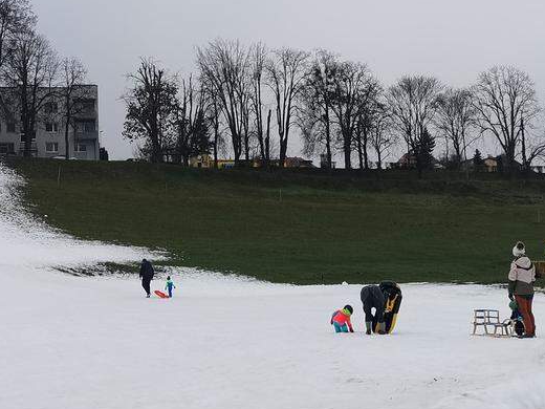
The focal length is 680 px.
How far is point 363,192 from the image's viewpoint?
76122 mm

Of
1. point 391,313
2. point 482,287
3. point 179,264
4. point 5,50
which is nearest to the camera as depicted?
point 391,313

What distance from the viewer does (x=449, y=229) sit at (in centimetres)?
5791

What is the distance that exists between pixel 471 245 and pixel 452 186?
103 ft

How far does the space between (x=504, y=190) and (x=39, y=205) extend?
52.7 m

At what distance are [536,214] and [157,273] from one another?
4375cm

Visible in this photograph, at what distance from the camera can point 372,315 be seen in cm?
1840

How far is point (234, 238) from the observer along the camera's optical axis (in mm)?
48913

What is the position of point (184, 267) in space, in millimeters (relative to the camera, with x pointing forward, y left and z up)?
(37734, 4901, -3530)

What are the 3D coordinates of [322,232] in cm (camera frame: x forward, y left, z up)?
(5386, -384, -219)

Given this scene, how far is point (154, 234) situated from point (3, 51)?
3427 centimetres

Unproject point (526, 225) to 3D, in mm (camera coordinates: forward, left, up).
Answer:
(61110, -22233, -1903)

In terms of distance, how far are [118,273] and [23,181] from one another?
24334mm

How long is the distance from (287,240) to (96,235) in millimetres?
13553

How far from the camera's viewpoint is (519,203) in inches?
2891

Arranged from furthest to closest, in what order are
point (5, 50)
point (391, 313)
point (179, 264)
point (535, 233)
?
point (5, 50) → point (535, 233) → point (179, 264) → point (391, 313)

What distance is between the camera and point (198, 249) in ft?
142

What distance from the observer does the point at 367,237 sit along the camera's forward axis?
53.1 metres

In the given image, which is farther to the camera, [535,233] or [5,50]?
[5,50]

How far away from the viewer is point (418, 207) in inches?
2702

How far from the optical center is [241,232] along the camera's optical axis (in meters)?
51.2

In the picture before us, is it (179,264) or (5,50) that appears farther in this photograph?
(5,50)

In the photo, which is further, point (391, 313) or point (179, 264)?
point (179, 264)
